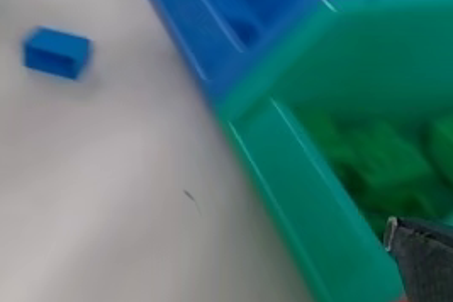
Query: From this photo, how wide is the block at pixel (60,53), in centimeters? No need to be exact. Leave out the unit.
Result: 2
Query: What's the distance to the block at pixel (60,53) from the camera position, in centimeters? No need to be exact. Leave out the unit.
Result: 33
